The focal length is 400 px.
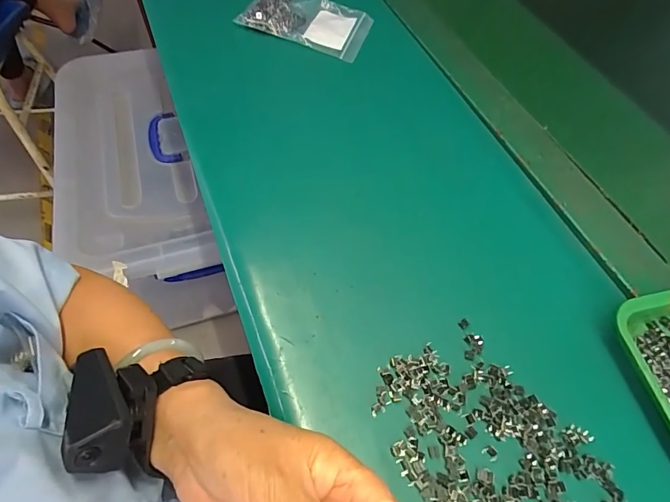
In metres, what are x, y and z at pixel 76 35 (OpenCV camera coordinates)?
(-0.903, -0.754, 1.394)

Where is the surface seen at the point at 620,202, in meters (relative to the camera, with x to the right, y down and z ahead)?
(0.273, -0.047, 0.390)

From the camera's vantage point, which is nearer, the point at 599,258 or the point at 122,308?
the point at 122,308

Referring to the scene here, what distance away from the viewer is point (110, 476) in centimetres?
22.5

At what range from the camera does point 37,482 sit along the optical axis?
0.185 m

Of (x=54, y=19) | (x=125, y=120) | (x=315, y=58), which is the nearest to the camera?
(x=315, y=58)

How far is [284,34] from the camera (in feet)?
1.596

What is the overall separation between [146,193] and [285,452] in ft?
2.532

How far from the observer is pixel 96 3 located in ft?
4.915

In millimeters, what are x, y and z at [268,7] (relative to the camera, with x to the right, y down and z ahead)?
(-81, -297, 488)

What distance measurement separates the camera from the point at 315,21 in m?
0.500

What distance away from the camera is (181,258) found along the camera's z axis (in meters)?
0.727

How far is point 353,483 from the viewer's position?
20.5 cm

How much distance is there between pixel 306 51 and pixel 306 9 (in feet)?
0.251

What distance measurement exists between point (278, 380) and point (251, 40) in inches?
16.81

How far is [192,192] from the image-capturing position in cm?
80.4

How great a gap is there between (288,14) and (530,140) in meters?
0.323

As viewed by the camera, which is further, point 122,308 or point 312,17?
point 312,17

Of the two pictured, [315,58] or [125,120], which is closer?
[315,58]

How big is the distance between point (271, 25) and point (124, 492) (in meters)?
0.486

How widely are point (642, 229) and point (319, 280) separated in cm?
49.2

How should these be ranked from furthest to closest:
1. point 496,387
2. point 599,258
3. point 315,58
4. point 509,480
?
point 315,58 → point 599,258 → point 496,387 → point 509,480

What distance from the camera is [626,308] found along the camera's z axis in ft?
1.017
